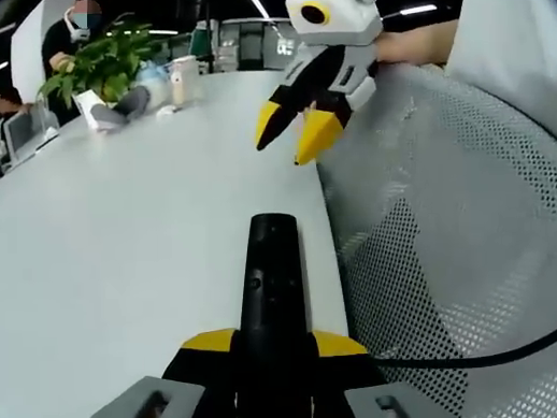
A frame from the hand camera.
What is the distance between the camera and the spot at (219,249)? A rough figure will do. 18 cm
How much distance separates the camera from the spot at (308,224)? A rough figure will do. 20 cm
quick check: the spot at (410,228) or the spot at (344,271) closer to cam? the spot at (410,228)
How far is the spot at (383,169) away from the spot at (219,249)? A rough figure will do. 17 cm
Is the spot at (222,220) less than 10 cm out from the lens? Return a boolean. false
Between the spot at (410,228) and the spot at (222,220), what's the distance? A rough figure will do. 16 cm
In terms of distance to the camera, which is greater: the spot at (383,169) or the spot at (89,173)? the spot at (89,173)
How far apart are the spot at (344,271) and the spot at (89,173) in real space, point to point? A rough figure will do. 40 cm
